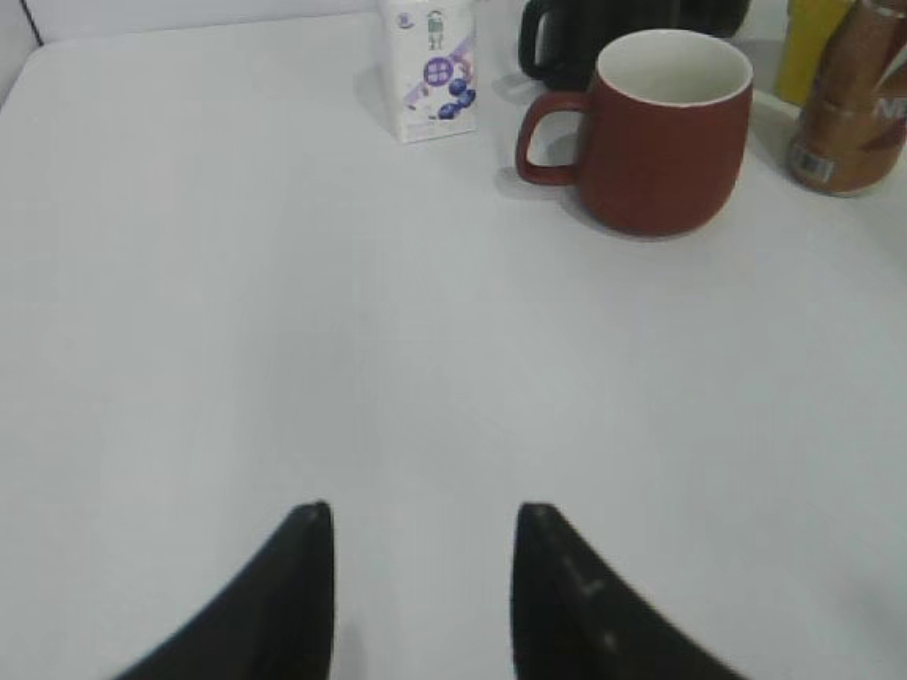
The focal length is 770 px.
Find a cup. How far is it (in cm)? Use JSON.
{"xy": [660, 184], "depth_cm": 40.5}
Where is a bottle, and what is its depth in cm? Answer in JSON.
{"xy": [852, 126], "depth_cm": 41.4}
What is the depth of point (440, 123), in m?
0.51
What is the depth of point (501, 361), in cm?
37.7
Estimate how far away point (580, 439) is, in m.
0.34
